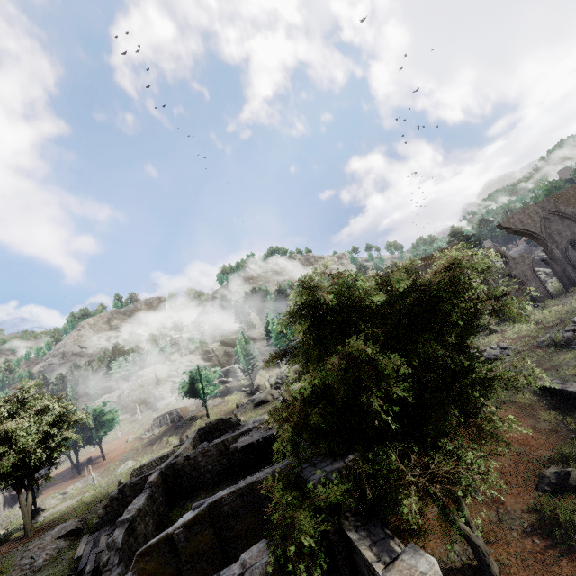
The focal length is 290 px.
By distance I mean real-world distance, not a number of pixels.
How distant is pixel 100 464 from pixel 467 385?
60692 mm

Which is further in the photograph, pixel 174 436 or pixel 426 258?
pixel 174 436

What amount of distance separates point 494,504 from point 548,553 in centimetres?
212

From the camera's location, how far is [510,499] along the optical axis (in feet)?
34.5

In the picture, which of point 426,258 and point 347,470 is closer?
point 347,470

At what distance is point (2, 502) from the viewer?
41500mm

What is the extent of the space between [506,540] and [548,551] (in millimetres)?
1053

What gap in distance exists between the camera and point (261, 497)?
1108cm

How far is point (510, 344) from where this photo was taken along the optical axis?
23.6 meters

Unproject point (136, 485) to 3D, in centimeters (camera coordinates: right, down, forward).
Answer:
(-1015, 1323, 1928)

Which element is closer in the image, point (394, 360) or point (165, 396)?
point (394, 360)

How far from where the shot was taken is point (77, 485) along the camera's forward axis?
39.8 metres

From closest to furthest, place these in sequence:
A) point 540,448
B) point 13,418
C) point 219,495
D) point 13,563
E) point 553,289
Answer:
point 219,495 < point 540,448 < point 13,563 < point 13,418 < point 553,289

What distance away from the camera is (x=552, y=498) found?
9.09 meters

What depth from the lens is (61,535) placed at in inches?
730

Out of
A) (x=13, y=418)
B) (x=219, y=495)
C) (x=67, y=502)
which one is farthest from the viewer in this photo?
(x=67, y=502)

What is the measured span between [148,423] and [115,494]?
4781 centimetres

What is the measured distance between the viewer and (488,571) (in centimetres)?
838

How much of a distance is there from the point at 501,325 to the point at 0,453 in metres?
41.7

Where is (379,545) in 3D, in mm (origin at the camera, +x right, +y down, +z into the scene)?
(1691, 4774, 5332)

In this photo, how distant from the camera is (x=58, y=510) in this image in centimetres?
2730

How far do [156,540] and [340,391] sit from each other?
9892mm

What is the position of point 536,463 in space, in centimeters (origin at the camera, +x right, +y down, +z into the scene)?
(994, 699, 1150)
